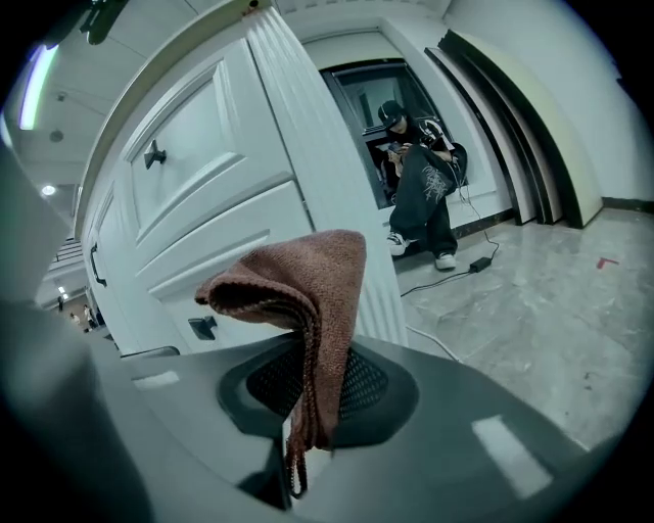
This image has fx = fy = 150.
[request] Which would the camera see as farther away: point [466, 236] or point [209, 161]?
[reply] point [466, 236]
[request] Is the gap between the camera and point [305, 136] smaller than 140 mm?
[reply] yes
[request] What is the Euclidean distance between point [305, 136] and point [466, 236]?
[reply] 1339 mm
[request] Farther one, point [394, 141] or point [405, 291]?
[reply] point [394, 141]
[request] How far is point [394, 141] away from point [355, 362]?
[reply] 1271 mm
